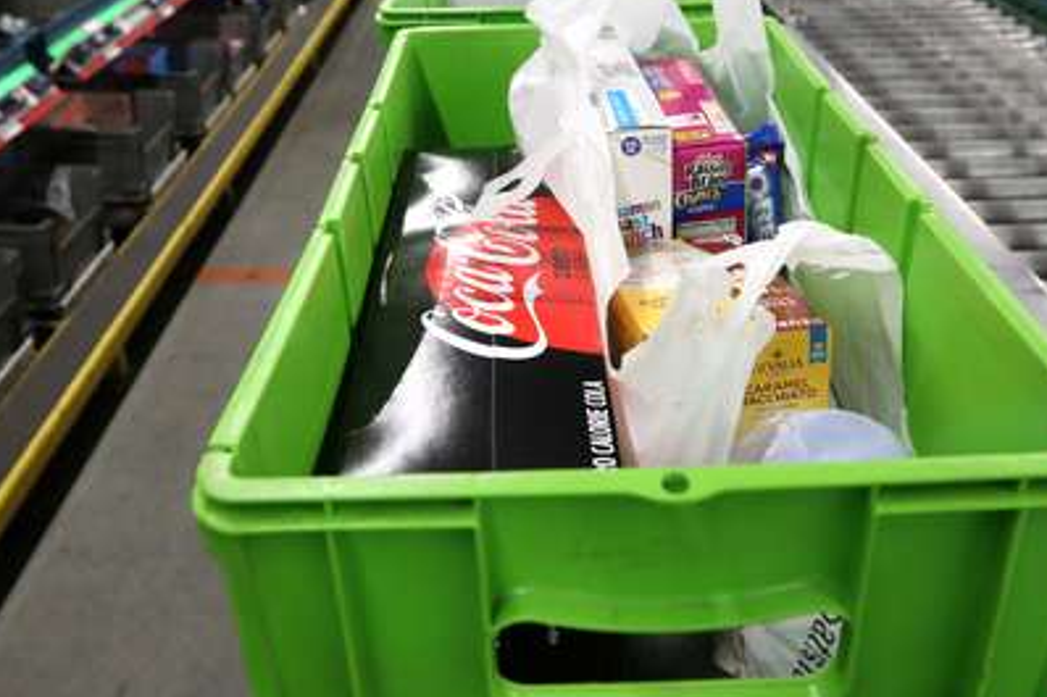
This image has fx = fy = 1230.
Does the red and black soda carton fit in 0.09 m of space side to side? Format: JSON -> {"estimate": false}
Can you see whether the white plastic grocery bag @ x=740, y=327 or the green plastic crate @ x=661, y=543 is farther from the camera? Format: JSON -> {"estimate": "white plastic grocery bag"}
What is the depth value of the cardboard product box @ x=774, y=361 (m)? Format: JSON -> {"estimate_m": 0.698}
